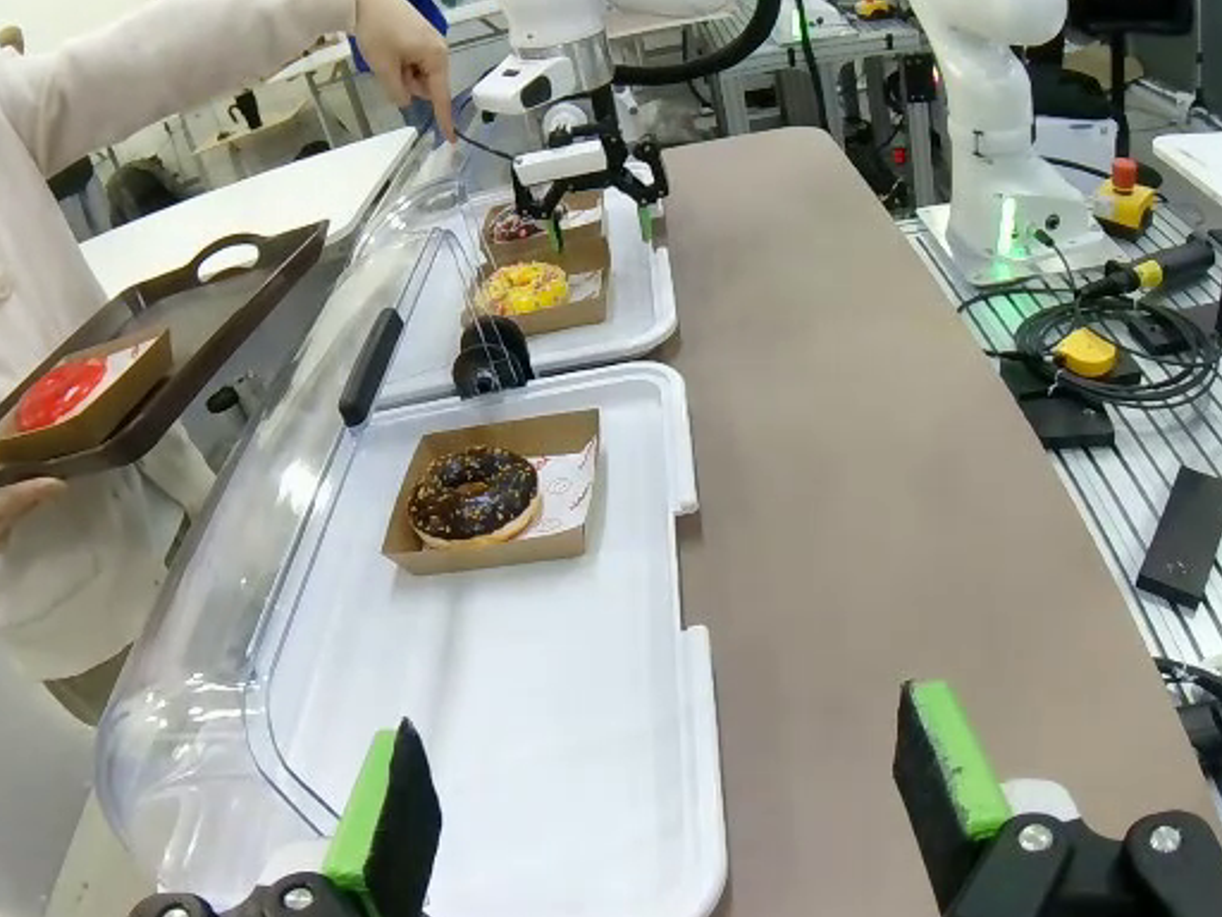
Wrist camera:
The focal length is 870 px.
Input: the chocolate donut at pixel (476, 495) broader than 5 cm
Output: yes
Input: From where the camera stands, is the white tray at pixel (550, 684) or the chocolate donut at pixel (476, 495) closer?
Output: the white tray
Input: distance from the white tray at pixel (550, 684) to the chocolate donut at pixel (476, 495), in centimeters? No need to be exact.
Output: 16 cm
